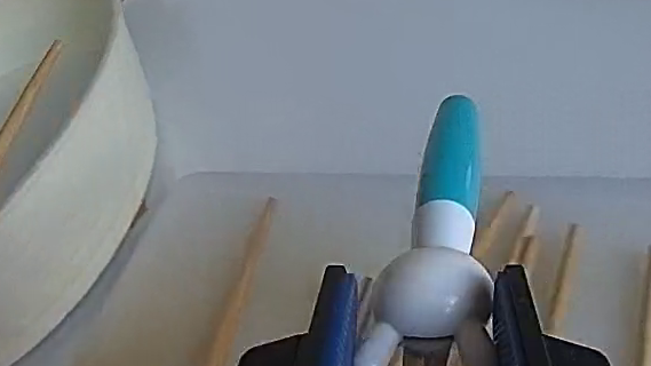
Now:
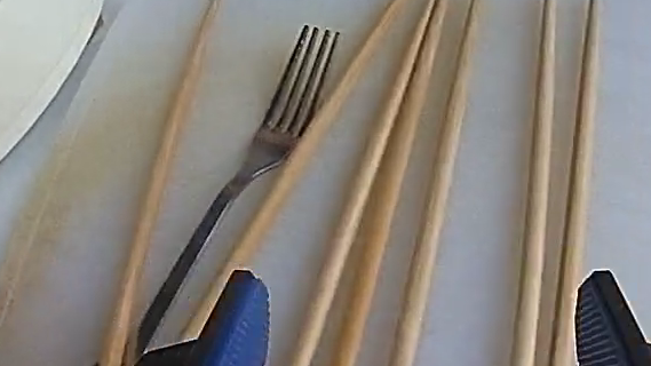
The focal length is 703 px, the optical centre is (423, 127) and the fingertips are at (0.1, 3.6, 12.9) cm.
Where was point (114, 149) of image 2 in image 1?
out of view
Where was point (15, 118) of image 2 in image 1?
[59, 291]
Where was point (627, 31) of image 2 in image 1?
out of view
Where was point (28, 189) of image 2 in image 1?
out of view
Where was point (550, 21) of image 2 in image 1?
out of view
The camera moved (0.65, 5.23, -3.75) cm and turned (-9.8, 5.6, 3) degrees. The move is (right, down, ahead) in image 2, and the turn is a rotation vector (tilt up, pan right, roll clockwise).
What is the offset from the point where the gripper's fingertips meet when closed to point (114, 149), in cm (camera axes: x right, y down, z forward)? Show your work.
Same point in image 1: out of view, so can't triangulate
Estimated depth: about 28.8 cm
Right of the camera: about -13.6 cm
Down from the camera: about 0.9 cm
From the fingertips = (right, down, depth) - fingertips = (-13.6, 0.9, 28.8) - (0.1, 3.6, 12.9) = (-13.7, -2.7, 15.9) cm
Is that point where the fingertips would close? no
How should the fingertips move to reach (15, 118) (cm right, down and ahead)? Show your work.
Same point in image 1: (59, 291)
Lens distortion: too large to triangulate
Estimated depth: about 30.2 cm
Right of the camera: about -19.9 cm
Down from the camera: about -0.5 cm
From the fingertips = (right, down, depth) - fingertips = (-19.9, -0.5, 30.2) - (0.1, 3.6, 12.9) = (-20.0, -4.1, 17.3) cm
Is that point where the fingertips would close? no
